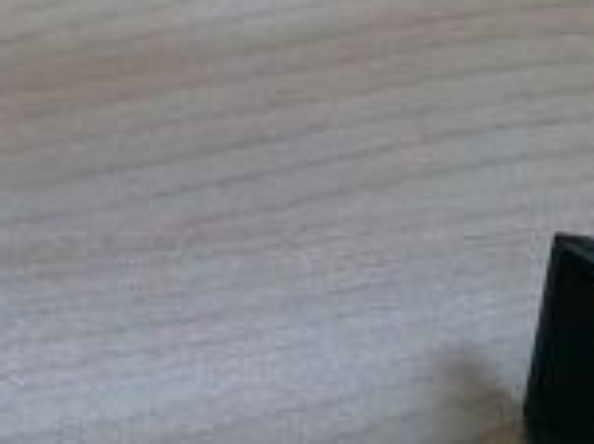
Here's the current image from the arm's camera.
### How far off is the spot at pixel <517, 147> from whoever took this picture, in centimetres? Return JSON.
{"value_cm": 12.9}

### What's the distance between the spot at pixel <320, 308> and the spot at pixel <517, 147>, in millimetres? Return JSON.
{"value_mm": 39}

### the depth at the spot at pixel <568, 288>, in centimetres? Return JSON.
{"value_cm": 9.1}

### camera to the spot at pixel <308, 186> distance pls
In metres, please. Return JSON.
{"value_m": 0.120}

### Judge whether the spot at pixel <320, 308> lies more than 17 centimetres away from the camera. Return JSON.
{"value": false}

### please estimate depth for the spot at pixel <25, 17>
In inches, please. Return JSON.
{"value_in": 4.9}

